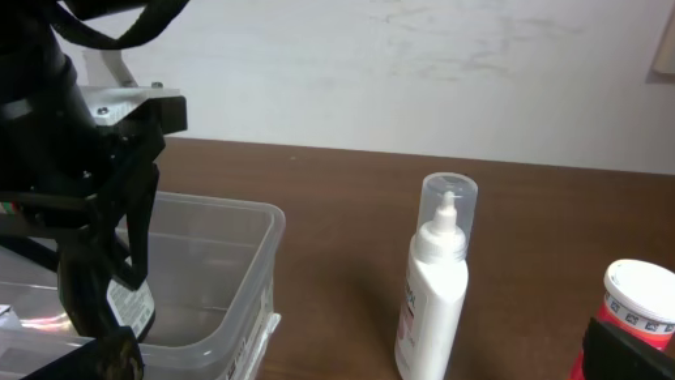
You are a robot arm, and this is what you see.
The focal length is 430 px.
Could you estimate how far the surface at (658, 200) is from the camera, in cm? 52.8 centimetres
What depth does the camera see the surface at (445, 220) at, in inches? 9.2 inches
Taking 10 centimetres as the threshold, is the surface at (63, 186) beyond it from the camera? yep
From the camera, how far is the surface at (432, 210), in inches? 9.4 inches
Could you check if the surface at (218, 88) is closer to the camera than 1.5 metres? yep
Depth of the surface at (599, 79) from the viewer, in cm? 54.9 centimetres
